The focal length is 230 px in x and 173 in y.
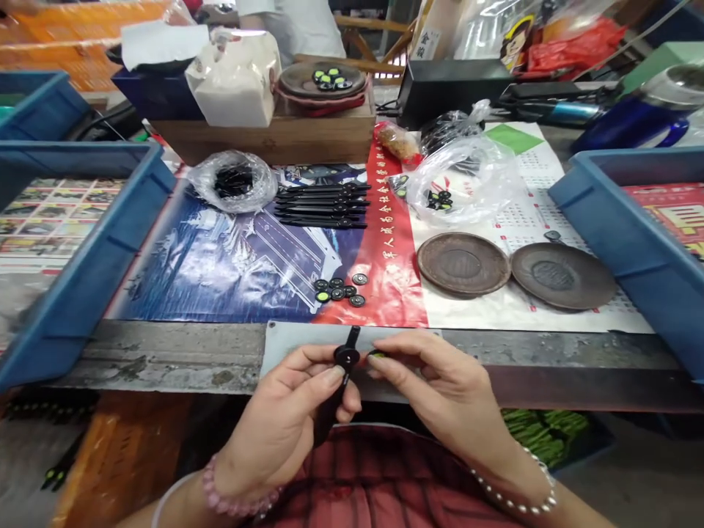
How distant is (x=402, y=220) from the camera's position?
1.217 feet

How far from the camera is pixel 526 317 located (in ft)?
0.997

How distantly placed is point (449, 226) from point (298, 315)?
27.8 cm

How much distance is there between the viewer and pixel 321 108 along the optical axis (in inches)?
12.43

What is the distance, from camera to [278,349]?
9.95 inches

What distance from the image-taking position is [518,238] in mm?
366

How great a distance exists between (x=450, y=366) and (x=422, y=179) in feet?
0.919

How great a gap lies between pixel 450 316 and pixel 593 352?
162 millimetres

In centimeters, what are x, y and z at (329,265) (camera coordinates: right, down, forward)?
(-3.3, 0.3, 31.8)

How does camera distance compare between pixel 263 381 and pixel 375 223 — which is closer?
pixel 263 381

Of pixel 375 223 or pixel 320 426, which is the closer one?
pixel 320 426

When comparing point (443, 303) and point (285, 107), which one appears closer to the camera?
point (443, 303)

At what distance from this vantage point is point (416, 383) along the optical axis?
18.4 centimetres

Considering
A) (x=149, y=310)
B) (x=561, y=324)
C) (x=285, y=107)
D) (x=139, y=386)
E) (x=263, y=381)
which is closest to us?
(x=263, y=381)

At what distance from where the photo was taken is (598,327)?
0.306 meters

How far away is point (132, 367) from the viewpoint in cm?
24.1

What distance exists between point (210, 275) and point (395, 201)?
0.315m

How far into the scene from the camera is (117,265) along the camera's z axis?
276mm

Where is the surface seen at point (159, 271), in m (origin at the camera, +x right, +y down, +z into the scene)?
(-0.270, 0.015, 0.297)

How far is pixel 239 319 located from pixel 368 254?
204 mm

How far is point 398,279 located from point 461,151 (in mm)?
233

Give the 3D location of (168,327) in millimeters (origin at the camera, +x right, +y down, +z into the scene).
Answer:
(-228, 105, 264)

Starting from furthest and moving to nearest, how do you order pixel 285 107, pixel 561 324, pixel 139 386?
pixel 285 107 → pixel 561 324 → pixel 139 386
